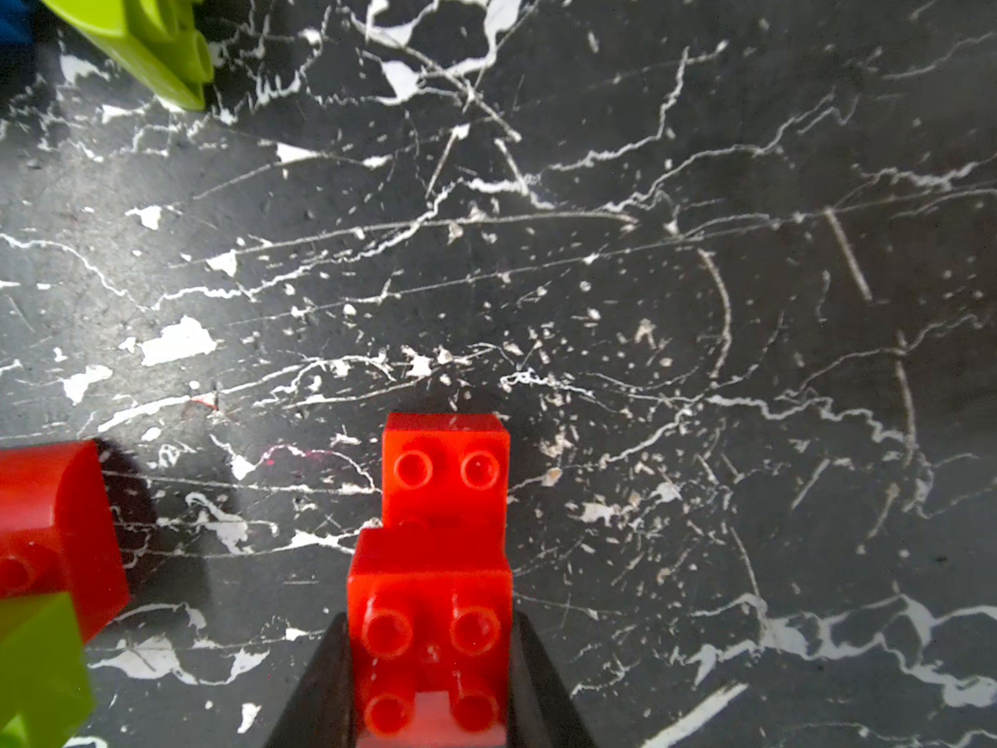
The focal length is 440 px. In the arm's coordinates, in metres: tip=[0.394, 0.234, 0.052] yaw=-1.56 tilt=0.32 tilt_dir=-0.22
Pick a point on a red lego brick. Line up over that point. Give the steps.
Red lego brick: pixel (432, 641)
Going straight down, the gripper lands at: (439, 637)
Error right in the picture ~ -0.002 m
Error up in the picture ~ 0.009 m
Picture right, in the arm's axes = (cos(yaw), sin(yaw)) = (cos(-1.56), sin(-1.56)) = (0.011, -1.000)
Picture up, in the arm's axes = (-sin(yaw), cos(yaw)) = (1.000, 0.011)
Move = error right * picture right + error up * picture up = -0.002 * (0.011, -1.000) + 0.009 * (1.000, 0.011) = (0.009, 0.002) m
Target = tip + move = (0.394, 0.234) + (0.009, 0.002) = (0.403, 0.236) m
Length of the move = sqrt(0.009**2 + 0.002**2) = 0.009 m
Lined up already (within 0.02 m)? 0.009 < 0.02, so yes
